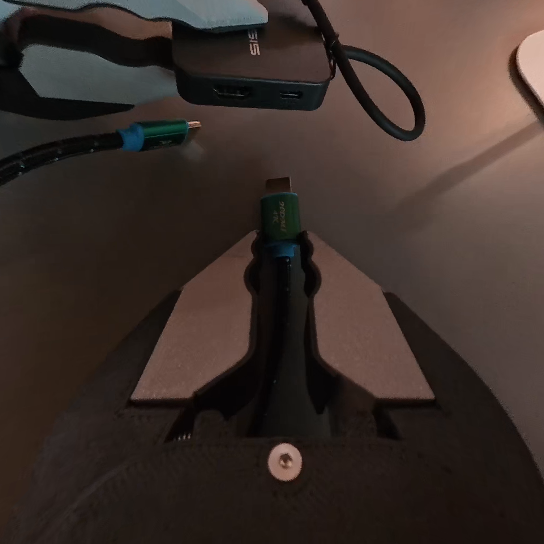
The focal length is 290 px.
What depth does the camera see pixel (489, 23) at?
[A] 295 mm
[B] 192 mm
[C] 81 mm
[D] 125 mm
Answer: B
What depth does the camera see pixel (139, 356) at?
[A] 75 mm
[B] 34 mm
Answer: A
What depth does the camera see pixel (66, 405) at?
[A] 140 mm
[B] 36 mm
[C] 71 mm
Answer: A
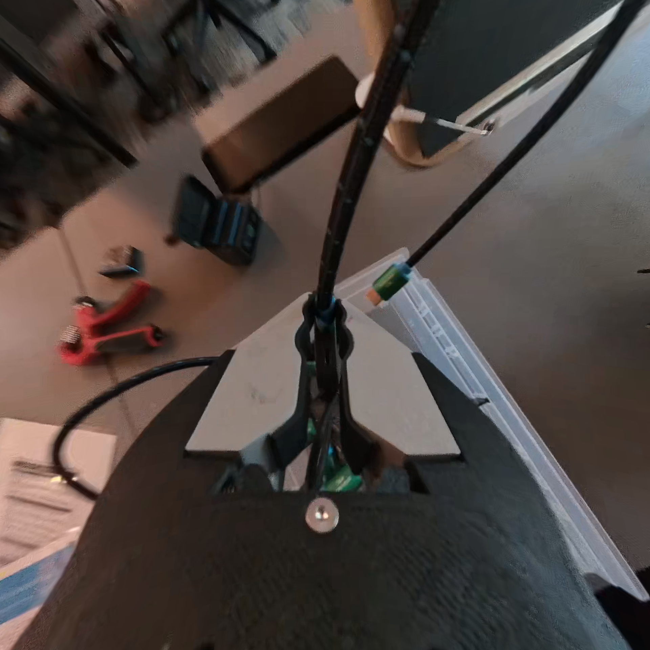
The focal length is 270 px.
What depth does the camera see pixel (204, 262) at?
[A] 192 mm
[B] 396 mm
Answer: B
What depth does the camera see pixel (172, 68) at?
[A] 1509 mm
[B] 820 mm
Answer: A
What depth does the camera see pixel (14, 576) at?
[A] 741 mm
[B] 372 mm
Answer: B
